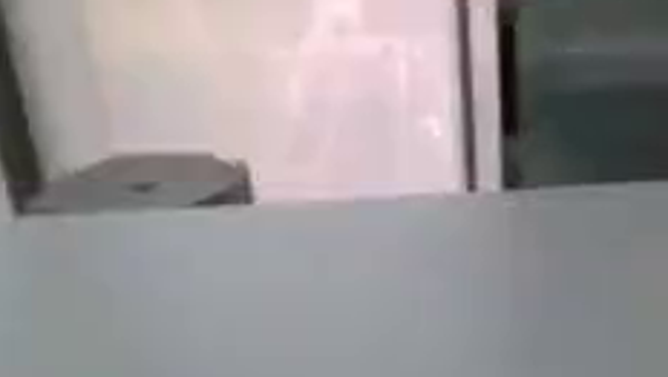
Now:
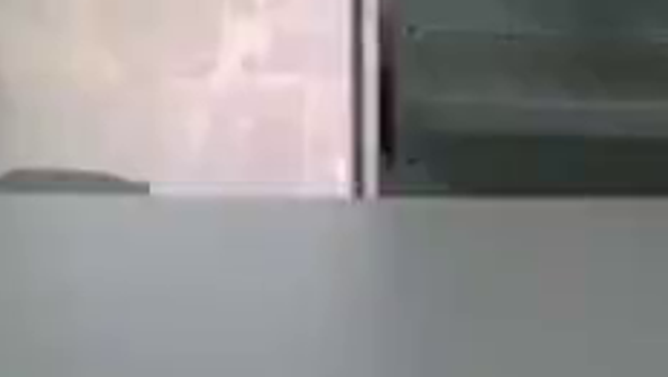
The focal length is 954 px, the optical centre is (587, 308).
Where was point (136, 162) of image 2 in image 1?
[230, 139]
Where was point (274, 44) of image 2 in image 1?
[369, 3]
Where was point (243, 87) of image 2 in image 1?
[337, 53]
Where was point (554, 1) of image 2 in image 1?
out of view
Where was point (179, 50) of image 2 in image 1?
[273, 15]
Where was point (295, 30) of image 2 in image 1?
out of view
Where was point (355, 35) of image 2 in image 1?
out of view
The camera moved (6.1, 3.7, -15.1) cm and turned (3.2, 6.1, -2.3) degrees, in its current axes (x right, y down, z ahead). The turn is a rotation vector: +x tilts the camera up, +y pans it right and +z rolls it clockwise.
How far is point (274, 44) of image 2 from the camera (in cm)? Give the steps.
In image 1: (369, 3)
Lens distortion: small
With the camera's turn undone = (369, 3) rotated by (-3.2, -6.1, 2.3) degrees = (275, 42)
Parallax in y = 42 − 44 = -2 px, too small to triangulate
Depth by eye ≈ 156.6 cm
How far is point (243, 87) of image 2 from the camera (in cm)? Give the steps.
In image 1: (337, 53)
Lens distortion: small
With the camera's turn undone = (337, 53) rotated by (-3.2, -6.1, 2.3) degrees = (239, 90)
Parallax in x = 239 − 243 = -4 px, too small to triangulate
Depth by eye ≈ 158.5 cm
